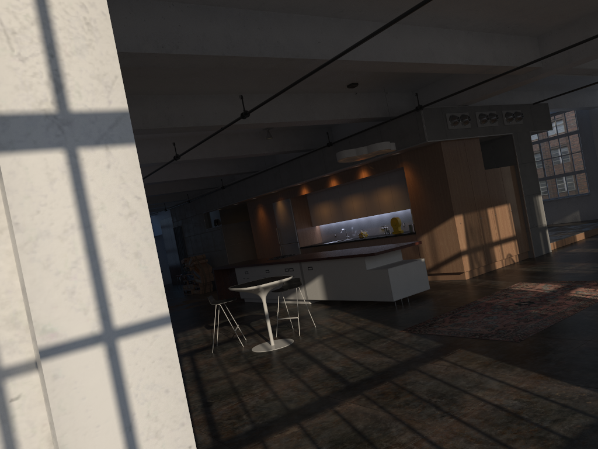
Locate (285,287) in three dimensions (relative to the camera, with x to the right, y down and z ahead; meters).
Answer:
(-0.56, 0.83, 8.31)

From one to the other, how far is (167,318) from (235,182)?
47.1 ft

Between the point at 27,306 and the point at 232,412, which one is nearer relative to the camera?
the point at 27,306

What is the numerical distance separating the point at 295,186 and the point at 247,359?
775 cm

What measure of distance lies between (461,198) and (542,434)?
281 inches

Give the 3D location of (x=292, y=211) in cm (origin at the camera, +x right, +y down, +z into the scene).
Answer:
(-80, -68, 1441)

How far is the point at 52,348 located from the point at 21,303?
203 millimetres

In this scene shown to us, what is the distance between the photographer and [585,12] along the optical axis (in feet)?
25.5

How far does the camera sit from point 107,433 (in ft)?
5.32

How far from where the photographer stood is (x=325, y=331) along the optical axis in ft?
25.5

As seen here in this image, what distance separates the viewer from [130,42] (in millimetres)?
4688

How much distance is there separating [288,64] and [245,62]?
0.56m

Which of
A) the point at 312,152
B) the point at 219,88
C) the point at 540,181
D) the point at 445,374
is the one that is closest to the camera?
the point at 445,374

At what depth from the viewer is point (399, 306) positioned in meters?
8.67

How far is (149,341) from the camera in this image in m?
1.72

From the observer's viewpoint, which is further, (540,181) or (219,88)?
(540,181)

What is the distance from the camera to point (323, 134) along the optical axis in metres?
13.2

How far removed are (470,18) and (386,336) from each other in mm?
4447

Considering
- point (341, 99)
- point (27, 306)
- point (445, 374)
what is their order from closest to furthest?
point (27, 306)
point (445, 374)
point (341, 99)

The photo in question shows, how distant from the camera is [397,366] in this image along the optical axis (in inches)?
212

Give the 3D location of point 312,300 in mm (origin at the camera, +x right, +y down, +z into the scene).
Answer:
(-172, 1344, 10806)

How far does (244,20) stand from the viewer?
5.40 metres

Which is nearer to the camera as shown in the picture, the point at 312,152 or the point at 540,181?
the point at 312,152
